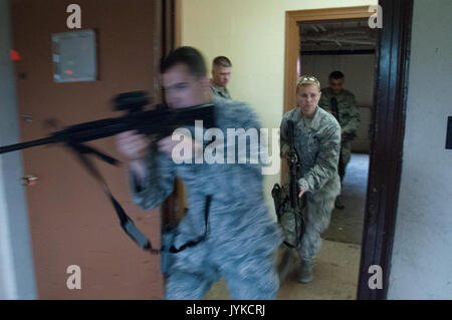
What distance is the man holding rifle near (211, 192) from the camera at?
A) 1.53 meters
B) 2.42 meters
B)
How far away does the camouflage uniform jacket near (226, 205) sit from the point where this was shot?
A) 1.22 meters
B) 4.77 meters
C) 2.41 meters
C)
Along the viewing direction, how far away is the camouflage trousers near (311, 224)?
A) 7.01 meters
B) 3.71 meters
B)
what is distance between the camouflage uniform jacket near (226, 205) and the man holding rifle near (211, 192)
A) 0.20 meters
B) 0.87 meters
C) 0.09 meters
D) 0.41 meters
C)
